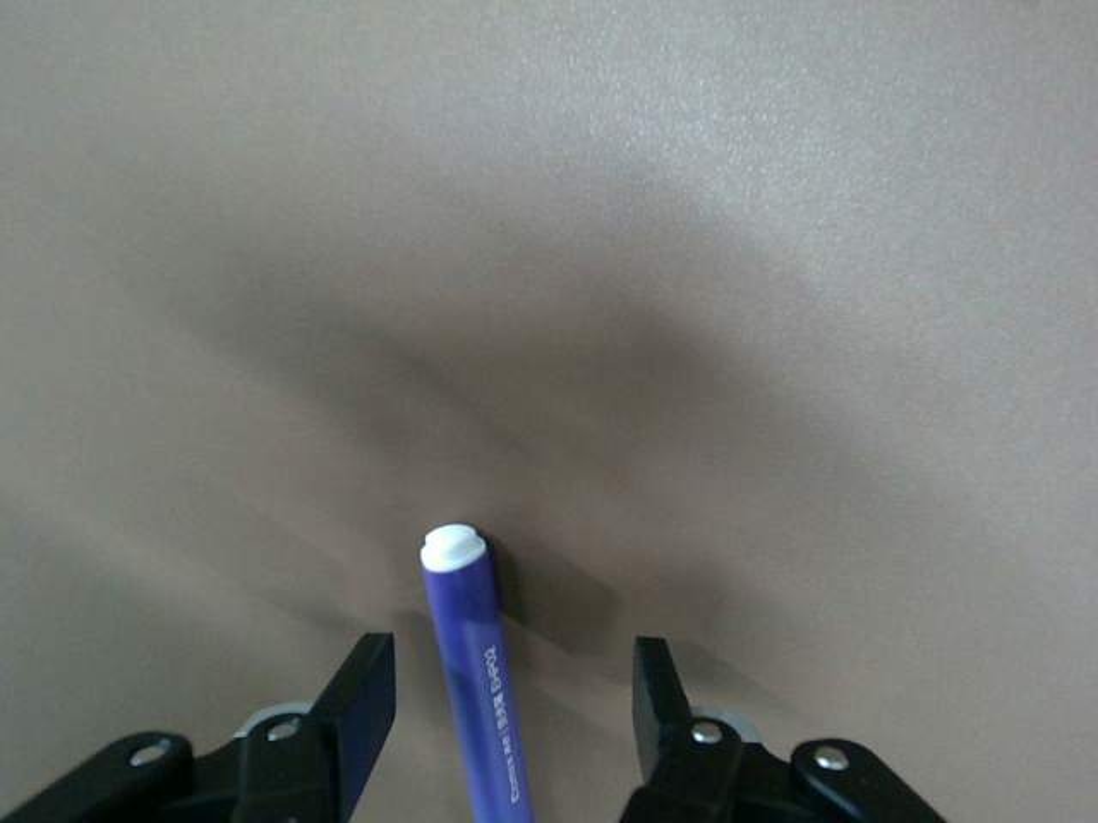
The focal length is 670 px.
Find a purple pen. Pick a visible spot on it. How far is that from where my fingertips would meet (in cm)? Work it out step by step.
Where the fingertips would meet: pixel (512, 670), depth ≈ 16.4 cm
Purple pen: pixel (455, 558), depth ≈ 15.0 cm
Forward = object depth - fingertip depth = 15.0 - 16.4 = -1.4 cm
Right of the fingertips ≈ -1.2 cm
Down from the fingertips ≈ -3.1 cm
Straight-line distance = √(forward² + right² + down²) = √((-1.4)² + (-1.2)² + (-3.1)²) = 3.6 cm
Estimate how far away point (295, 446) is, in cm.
15.6
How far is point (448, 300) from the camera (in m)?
0.143
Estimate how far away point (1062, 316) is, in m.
0.132
